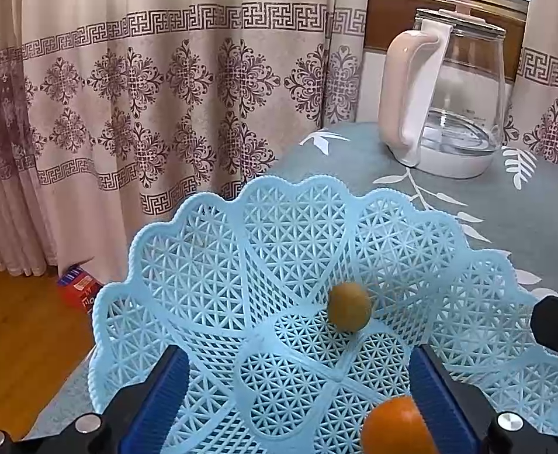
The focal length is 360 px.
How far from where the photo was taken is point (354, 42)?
559 mm

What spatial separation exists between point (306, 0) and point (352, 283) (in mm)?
513

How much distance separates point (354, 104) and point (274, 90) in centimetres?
14.9

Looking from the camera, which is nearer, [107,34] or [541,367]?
[541,367]

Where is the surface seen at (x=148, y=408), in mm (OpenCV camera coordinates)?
(-34, 45, 79)

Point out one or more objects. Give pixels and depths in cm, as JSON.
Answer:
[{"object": "blue basket", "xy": [242, 249], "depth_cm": 20.7}, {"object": "kiwi", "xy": [348, 305], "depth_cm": 19.1}]

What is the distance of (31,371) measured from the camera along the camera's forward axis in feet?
2.96

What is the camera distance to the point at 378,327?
0.20 meters

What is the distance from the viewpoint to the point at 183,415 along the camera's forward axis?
13.3cm

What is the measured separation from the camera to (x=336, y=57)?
578 millimetres

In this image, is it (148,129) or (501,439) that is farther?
(148,129)

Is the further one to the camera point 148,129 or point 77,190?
point 77,190

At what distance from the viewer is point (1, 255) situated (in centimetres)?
119.3

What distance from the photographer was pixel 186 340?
0.542 ft

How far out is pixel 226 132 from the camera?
71.9cm

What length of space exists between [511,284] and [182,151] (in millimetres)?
728

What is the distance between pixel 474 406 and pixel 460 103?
1.273 feet

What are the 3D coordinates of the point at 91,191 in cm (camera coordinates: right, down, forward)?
(-57.6, -11.8, 99.7)
